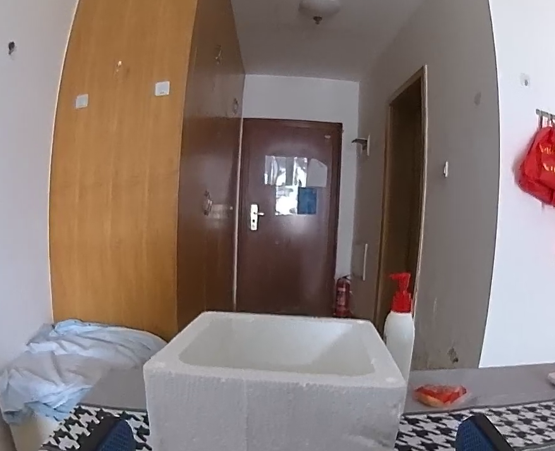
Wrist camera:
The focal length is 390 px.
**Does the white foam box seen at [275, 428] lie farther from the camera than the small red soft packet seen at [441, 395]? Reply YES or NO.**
NO

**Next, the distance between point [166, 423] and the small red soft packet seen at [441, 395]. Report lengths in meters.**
0.429 meters

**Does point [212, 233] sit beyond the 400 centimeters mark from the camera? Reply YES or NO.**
NO

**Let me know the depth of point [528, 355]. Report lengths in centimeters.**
140.9 centimeters

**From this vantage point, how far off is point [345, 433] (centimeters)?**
22.5 centimeters

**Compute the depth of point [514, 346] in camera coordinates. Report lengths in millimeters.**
1407 millimeters

